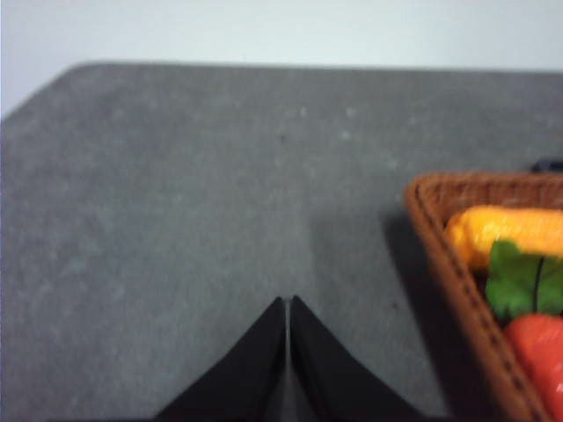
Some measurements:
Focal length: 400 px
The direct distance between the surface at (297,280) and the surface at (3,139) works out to 39 centimeters.
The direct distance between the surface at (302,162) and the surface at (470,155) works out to 19 centimeters.
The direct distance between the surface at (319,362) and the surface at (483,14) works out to 76 centimeters.
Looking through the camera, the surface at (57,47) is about 67 centimeters away.
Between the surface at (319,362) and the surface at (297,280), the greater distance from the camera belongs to the surface at (297,280).
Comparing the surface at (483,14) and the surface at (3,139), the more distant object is the surface at (483,14).
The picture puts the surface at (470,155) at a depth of 46 centimeters.
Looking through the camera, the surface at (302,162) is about 44 centimeters away.
